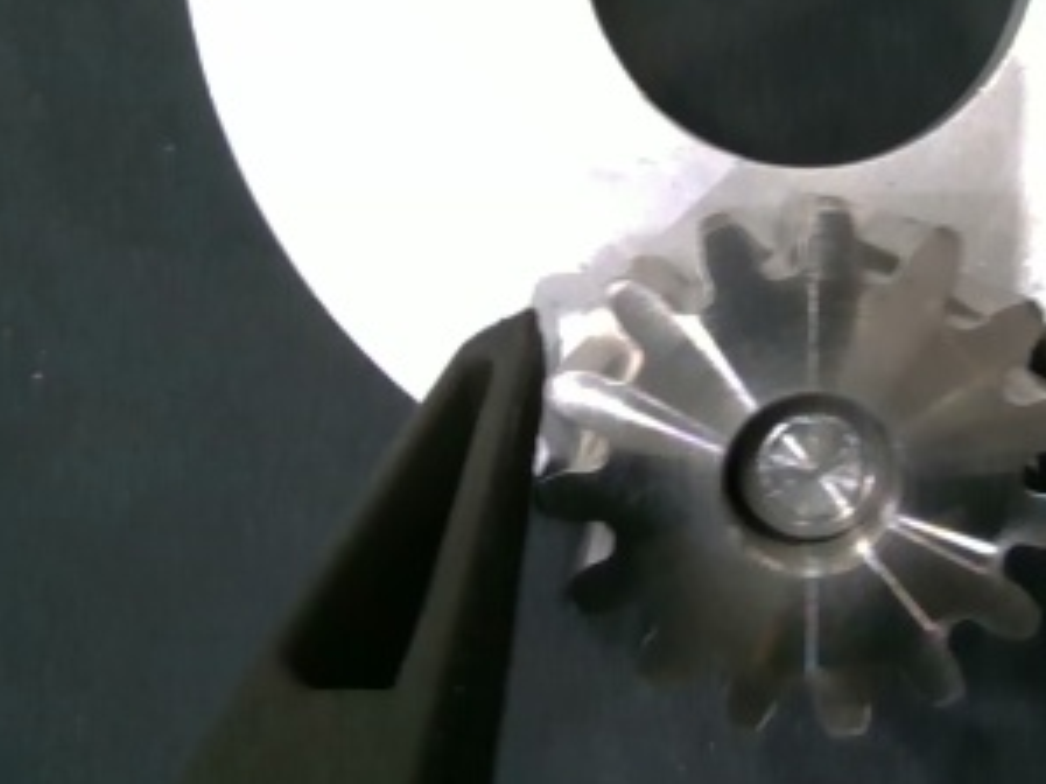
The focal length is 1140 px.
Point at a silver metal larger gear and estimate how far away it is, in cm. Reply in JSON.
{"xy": [809, 414], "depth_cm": 10.1}
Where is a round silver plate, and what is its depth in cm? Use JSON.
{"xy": [453, 141], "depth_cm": 12.8}
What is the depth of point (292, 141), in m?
0.13
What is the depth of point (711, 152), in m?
0.13
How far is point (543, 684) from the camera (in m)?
0.15
